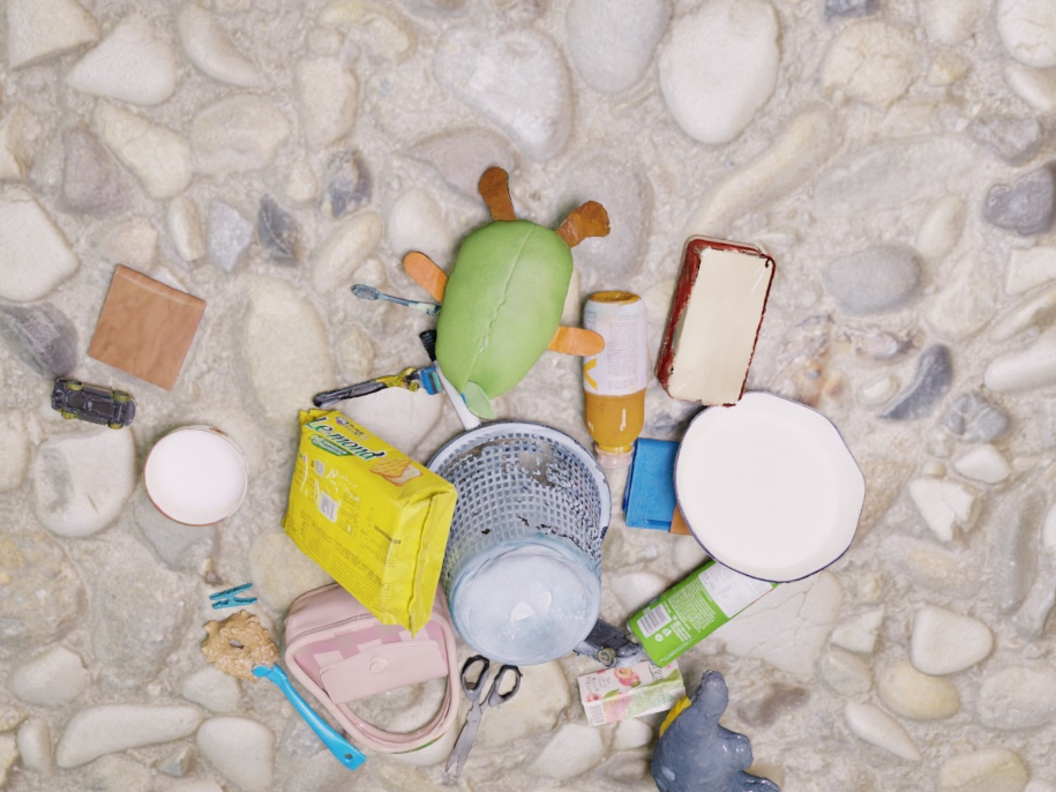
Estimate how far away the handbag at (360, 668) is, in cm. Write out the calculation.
Edges: (285, 665), (459, 666)
Real size ≈ 20.4 cm
Size in pixels = √((459 - 285)² + (666 - 665)²) = 174 px
Focal length ≈ 1060 px
Depth = focal length × real size / size in pixels = 1060 × 20.4 / 174 = 124.3 cm
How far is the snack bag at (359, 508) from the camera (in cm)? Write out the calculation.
Edges: (300, 413), (417, 633)
Real size ≈ 26.0 cm
Size in pixels = √((417 - 300)² + (633 - 413)²) = 249 px
Depth = focal length × real size / size in pixels = 1060 × 26.0 / 249 = 110.7 cm
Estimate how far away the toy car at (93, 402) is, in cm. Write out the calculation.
Edges: (51, 394), (135, 414)
Real size ≈ 9.4 cm
Size in pixels = √((135 - 51)² + (414 - 394)²) = 86 px
Depth = focal length × real size / size in pixels = 1060 × 9.4 / 86 = 115.9 cm
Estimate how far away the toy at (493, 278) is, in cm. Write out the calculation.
Edges: (490, 167), (490, 420)
Real size ≈ 26.1 cm
Size in pixels = 420 - 167 = 253 px
Depth = focal length × real size / size in pixels = 1060 × 26.1 / 253 = 109.4 cm
